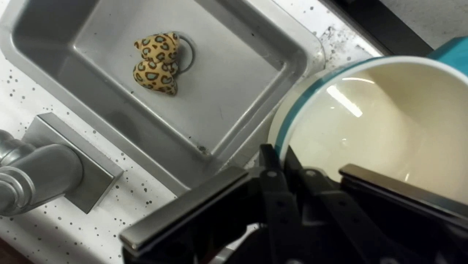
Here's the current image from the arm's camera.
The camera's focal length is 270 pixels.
the leopard-print toy located at (157, 63) width (real)	41 millimeters.
the leopard-print toy located at (157, 63) len	60 millimeters.
farther of the pot located at (369, 128) and the leopard-print toy located at (157, 63)	The leopard-print toy.
